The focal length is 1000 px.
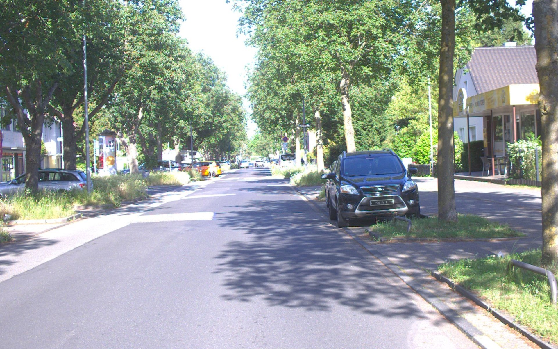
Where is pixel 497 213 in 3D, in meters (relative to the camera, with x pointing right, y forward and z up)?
(4.76, 21.55, -0.92)

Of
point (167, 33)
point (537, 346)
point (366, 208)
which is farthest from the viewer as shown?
point (167, 33)

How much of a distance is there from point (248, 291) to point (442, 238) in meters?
6.09

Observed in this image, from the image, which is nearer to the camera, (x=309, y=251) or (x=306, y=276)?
(x=306, y=276)

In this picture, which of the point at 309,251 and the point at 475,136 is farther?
the point at 475,136

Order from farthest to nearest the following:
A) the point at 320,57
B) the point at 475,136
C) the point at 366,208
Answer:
the point at 475,136 → the point at 320,57 → the point at 366,208

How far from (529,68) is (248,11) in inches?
934

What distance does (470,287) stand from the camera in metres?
10.7

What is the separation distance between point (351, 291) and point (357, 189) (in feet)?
34.4

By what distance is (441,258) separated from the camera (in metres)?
14.3

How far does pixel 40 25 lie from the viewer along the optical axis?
92.7 ft

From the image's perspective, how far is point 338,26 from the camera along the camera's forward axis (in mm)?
37228

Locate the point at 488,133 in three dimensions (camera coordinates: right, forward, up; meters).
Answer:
(11.22, 52.86, 1.98)

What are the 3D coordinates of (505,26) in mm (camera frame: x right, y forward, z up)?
(4751, 20688, 2973)

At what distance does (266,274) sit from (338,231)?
7.65 m

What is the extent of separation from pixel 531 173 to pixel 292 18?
1017 cm

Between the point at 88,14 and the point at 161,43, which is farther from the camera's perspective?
the point at 161,43

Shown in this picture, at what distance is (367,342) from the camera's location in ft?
27.4

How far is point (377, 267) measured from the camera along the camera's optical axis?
13.9 meters

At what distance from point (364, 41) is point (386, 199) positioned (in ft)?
55.9

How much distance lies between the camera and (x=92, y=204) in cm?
3527

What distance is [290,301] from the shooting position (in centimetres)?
1064

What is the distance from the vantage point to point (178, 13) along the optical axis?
42980 mm
